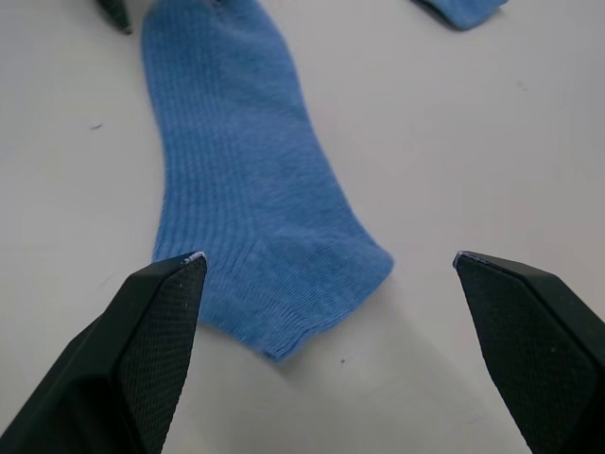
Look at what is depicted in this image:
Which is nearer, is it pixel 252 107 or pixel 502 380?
pixel 502 380

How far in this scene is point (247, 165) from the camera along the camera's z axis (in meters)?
0.177

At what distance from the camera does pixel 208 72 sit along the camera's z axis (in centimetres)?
19.5

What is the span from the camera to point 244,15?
8.33 inches

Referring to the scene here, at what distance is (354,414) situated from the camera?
145 mm

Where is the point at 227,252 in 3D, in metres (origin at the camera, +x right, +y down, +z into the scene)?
(-0.031, 0.012, 0.156)

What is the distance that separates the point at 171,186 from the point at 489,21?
29.7cm

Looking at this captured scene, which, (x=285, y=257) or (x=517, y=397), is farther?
(x=285, y=257)

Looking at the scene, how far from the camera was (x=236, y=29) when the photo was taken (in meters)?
0.209

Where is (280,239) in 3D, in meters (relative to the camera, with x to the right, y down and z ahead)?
(-0.010, 0.007, 0.161)

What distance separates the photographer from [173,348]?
78 millimetres

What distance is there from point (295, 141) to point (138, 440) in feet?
0.500

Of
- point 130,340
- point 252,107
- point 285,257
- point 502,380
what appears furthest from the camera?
point 252,107

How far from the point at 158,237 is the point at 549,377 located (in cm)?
13.6

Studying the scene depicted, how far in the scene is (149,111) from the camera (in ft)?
0.586

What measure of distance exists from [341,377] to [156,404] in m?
0.097

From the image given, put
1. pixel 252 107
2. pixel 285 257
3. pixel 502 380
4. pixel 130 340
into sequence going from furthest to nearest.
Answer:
pixel 252 107 > pixel 285 257 > pixel 502 380 > pixel 130 340

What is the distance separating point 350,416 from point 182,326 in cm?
9.2

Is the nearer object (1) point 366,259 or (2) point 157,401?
(2) point 157,401

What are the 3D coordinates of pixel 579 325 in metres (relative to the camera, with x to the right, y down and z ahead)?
(0.047, 0.017, 0.062)

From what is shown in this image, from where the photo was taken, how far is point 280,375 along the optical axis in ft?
0.472

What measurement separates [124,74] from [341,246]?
137mm

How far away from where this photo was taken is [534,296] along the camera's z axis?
6.9cm
